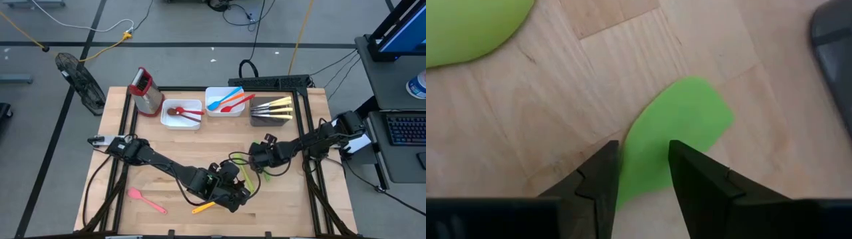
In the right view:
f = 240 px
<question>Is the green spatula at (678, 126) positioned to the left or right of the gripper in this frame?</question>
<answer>Right!</answer>
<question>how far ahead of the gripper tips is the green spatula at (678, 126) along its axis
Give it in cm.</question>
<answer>I'd say 1.4 cm.</answer>
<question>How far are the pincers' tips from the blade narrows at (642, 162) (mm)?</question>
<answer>About 9 mm.</answer>
